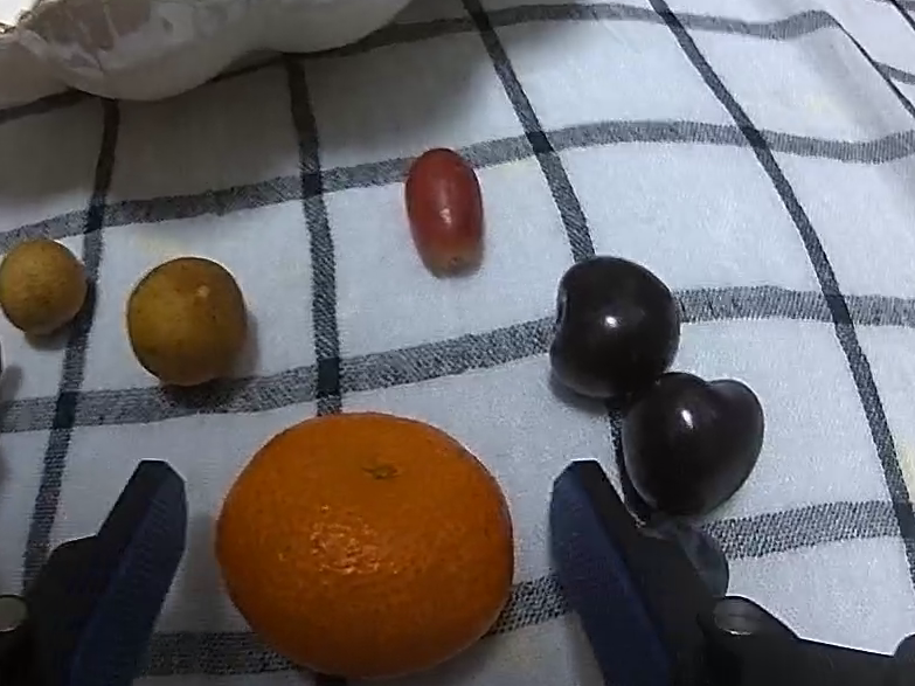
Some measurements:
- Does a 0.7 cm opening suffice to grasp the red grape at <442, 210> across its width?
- no
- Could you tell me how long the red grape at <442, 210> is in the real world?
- 2.9 cm
